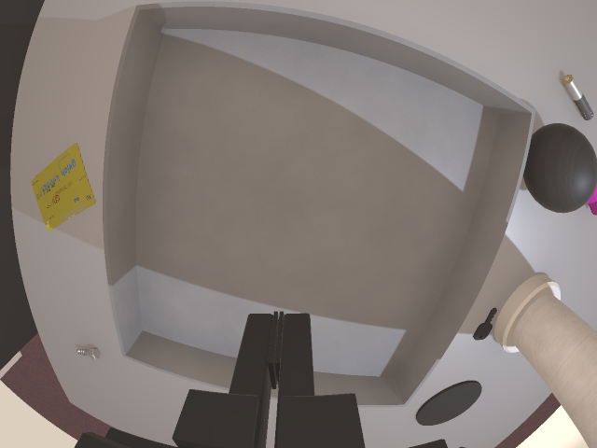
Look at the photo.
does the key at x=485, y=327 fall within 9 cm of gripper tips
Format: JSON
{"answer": false}
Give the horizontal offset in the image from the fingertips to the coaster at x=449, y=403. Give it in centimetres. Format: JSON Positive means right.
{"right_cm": 19.5}
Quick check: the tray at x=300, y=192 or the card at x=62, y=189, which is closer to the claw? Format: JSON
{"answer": "tray"}
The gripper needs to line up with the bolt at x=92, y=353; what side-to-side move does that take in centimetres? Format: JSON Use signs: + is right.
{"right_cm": -22.2}
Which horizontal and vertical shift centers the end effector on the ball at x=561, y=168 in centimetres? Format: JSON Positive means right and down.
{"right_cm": 17.4, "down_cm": -7.3}
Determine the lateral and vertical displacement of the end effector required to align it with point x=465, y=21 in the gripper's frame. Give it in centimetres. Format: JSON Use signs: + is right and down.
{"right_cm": 13.0, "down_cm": -17.4}
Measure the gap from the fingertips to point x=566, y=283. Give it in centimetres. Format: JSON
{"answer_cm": 34.2}
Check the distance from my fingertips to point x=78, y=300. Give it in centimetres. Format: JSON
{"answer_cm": 24.0}
